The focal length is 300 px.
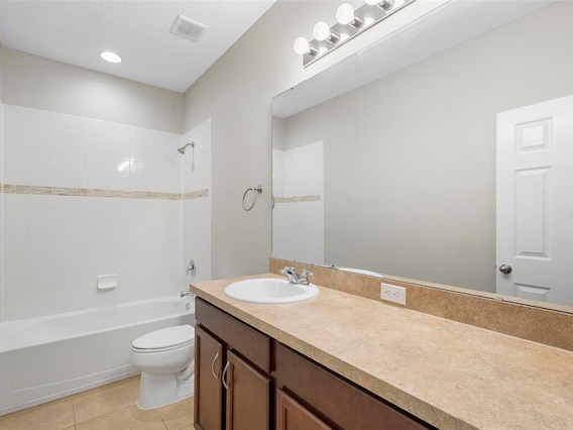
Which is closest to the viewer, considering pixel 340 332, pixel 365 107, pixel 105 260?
pixel 340 332

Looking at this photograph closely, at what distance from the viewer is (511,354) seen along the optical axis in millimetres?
854

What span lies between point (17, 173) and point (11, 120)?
1.43 feet

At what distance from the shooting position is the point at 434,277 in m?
1.23

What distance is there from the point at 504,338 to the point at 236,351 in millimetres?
988

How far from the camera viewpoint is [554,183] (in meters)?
0.93

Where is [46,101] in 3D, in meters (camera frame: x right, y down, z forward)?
(-2.12, -1.00, 2.65)

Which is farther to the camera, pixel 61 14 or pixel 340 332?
pixel 61 14

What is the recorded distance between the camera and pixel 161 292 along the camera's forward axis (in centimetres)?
324

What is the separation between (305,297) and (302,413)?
519mm

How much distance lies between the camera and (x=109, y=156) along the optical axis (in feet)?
9.70

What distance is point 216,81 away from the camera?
8.87 feet

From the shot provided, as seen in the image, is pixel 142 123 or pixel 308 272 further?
pixel 142 123

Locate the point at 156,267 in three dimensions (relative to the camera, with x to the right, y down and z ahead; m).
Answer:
(-1.39, 0.57, 3.21)

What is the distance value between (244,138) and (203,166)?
790 millimetres

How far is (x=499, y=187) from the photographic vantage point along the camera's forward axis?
3.46 feet

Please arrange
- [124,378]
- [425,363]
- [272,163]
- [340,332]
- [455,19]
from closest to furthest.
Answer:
[425,363]
[340,332]
[455,19]
[272,163]
[124,378]

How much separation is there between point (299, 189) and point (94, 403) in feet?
6.84

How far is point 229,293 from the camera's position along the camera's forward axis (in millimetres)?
1443

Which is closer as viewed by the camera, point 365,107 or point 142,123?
point 365,107

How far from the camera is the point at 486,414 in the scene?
59cm

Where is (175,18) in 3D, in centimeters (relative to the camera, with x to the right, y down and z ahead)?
(-78, -138, 211)

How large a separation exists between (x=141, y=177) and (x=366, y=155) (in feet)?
8.28
